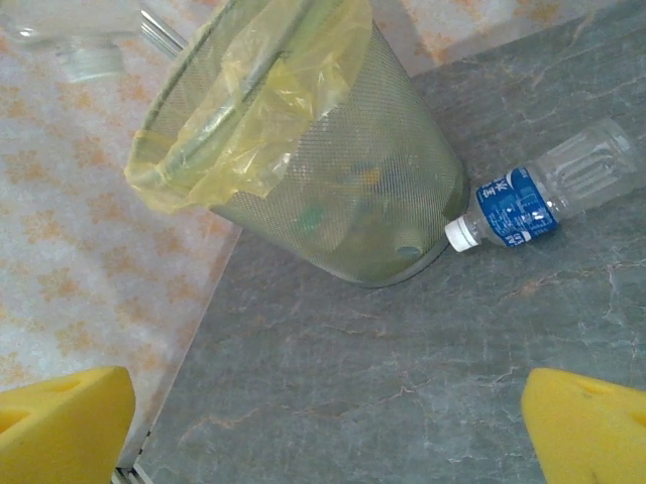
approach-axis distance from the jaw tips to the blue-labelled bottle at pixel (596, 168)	8.7 in.
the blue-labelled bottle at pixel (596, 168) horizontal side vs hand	Right.
